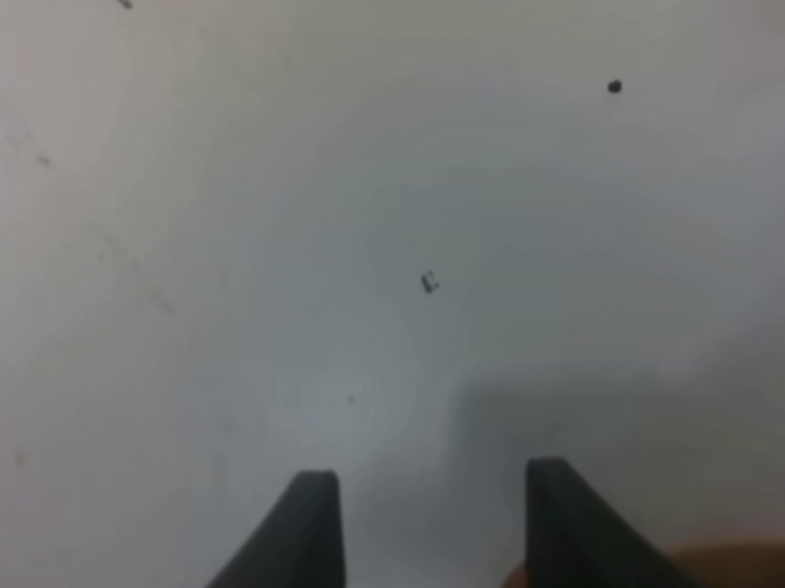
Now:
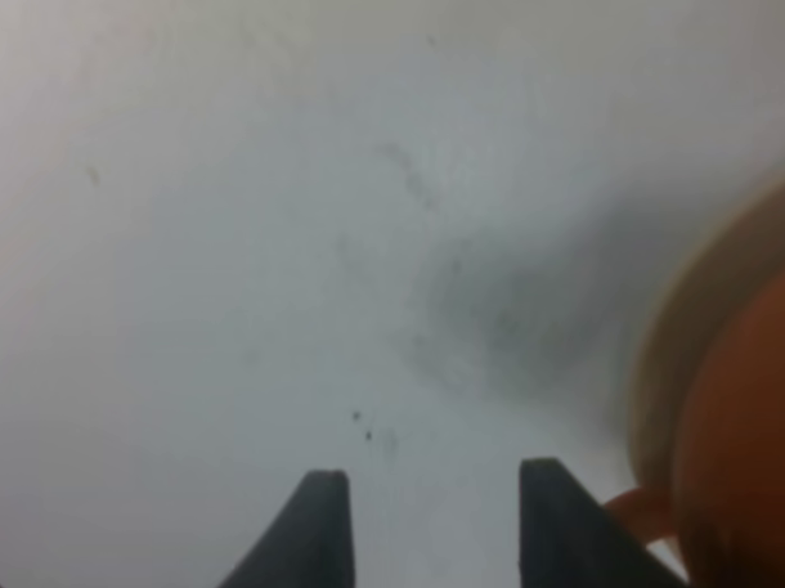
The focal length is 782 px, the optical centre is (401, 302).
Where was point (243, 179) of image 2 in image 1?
[138, 470]
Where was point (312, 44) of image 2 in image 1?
[224, 365]
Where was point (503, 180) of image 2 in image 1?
[374, 506]
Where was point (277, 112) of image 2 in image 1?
[182, 416]
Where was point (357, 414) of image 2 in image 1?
out of view
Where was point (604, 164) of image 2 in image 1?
[459, 505]
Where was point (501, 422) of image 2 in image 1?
out of view
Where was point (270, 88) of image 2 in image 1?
[180, 395]
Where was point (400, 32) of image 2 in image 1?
[302, 370]
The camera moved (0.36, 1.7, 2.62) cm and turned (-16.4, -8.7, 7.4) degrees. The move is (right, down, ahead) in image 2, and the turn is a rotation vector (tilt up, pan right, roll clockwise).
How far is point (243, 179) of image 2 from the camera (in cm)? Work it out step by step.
In image 1: (138, 470)
Lens distortion: small
With the camera's turn undone = (138, 470) rotated by (16.4, 8.7, -7.4) degrees = (278, 265)
Disparity in y = 265 − 179 = 86 px
Pixels from centre = 265 − 302 = -37 px
Depth = (focal length × move down − pixels from centre × move ahead) ÷ disparity = (782 × 1.7 − (-37) × 2.62) ÷ 86 = (1329.4 − (-96.94)) ÷ 86 = 1426.34 ÷ 86 = 16.6 cm
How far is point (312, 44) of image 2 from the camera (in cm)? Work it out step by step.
In image 1: (224, 365)
Lens distortion: small
With the camera's turn undone = (224, 365) rotated by (16.4, 8.7, -7.4) degrees = (339, 155)
Disparity in y = 155 − 44 = 111 px
Pixels from centre = 155 − 302 = -147 px
Depth = (focal length × move down − pixels from centre × move ahead) ÷ disparity = (782 × 1.7 − (-147) × 2.62) ÷ 111 = (1329.4 − (-385.14)) ÷ 111 = 1714.54 ÷ 111 = 15.4 cm
